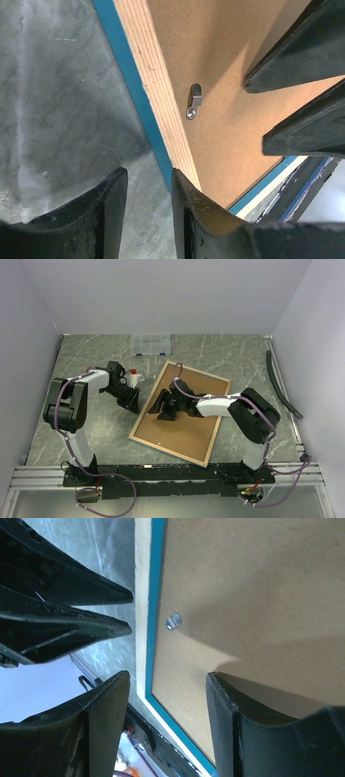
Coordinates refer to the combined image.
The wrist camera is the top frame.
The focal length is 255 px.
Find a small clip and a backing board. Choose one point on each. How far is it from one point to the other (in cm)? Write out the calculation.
Small clip: pixel (195, 101), depth ≈ 14.9 cm
Backing board: pixel (227, 46), depth ≈ 15.2 cm
Difference across the image ≈ 3.9 cm
Depth difference = 15.2 − 14.9 = 0.3 cm
Total distance = √(difference across the image² + depth difference²) = √(3.9² + 0.3²) = 3.9 cm
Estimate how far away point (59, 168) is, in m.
0.132
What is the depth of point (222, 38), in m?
0.148
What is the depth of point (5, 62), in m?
0.100
